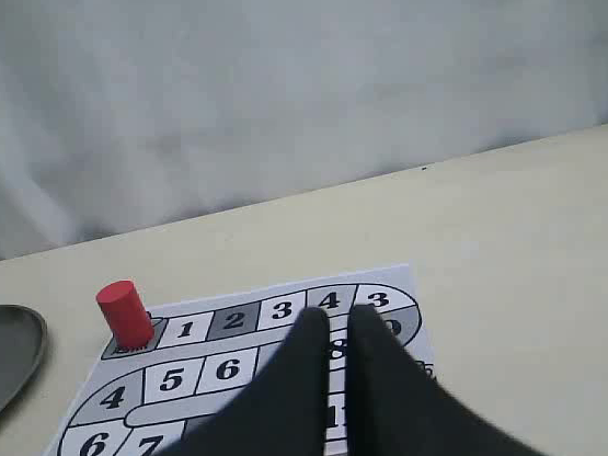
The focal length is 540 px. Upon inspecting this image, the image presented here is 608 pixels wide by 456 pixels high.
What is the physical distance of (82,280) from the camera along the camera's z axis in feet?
2.144

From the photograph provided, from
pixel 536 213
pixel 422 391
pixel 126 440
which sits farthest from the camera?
pixel 536 213

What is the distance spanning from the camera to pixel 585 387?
1.153ft

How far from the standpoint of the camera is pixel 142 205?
0.742m

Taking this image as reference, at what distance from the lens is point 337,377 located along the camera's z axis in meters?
0.410

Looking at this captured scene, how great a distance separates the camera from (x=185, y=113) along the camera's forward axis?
26.84 inches

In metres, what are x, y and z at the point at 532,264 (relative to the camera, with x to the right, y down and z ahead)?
(0.203, 0.033, 0.477)

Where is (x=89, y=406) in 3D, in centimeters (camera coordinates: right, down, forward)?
(-17.4, 14.5, 45.1)

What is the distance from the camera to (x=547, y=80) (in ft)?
2.245

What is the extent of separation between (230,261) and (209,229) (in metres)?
0.101

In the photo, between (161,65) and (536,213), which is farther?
(161,65)

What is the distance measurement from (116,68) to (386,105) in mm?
332

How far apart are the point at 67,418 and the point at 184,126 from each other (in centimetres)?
37.5

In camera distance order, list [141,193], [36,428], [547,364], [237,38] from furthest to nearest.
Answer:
[141,193] → [237,38] → [36,428] → [547,364]

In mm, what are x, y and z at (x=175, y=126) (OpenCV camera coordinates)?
(-162, -129, 690)

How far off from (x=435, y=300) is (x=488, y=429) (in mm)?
406

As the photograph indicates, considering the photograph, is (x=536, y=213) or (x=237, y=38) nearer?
(x=536, y=213)

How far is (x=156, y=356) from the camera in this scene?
488 mm

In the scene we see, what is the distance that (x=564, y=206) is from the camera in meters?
0.552

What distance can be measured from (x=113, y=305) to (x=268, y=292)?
0.143 meters

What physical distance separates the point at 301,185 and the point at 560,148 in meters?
0.335

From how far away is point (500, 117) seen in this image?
0.703m
